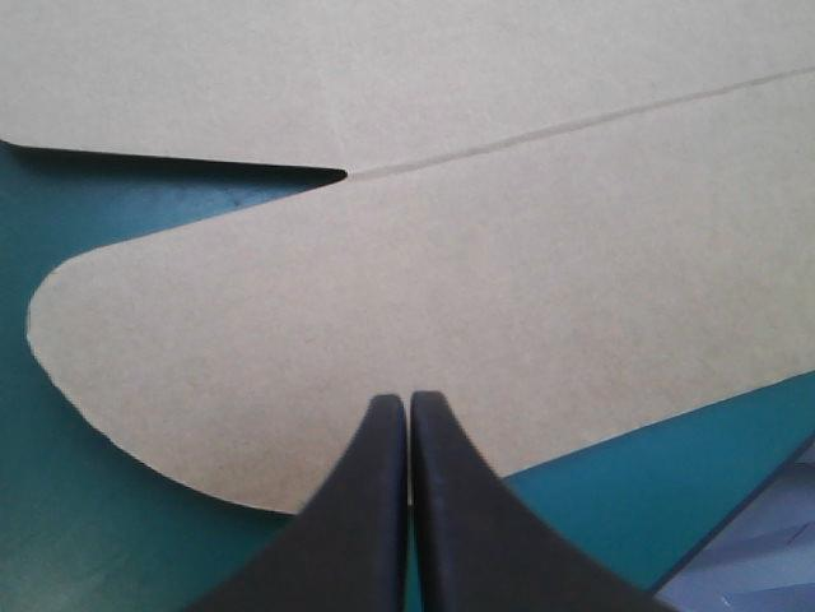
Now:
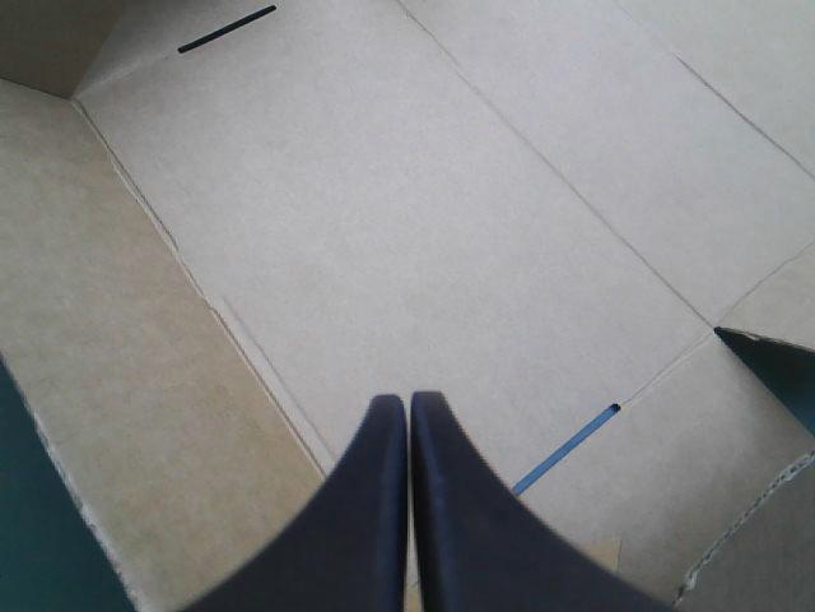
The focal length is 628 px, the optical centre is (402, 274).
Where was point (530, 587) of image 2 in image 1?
on the gripper
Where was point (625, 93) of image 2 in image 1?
out of view
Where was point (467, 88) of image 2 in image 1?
out of view
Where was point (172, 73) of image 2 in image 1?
out of view
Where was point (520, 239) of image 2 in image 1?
out of view
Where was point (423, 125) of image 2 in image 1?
out of view
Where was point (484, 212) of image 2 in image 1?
out of view
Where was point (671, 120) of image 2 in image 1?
out of view
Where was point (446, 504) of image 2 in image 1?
on the gripper
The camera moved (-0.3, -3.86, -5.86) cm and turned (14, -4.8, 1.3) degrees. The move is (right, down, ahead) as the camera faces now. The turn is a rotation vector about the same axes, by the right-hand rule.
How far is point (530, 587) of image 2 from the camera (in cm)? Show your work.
Match in image 1: it moves with the camera, so can't triangulate
Estimated depth ~ 6.1 cm
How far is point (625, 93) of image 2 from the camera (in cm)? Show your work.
Match in image 1: out of view, so can't triangulate
Estimated depth ~ 33.4 cm
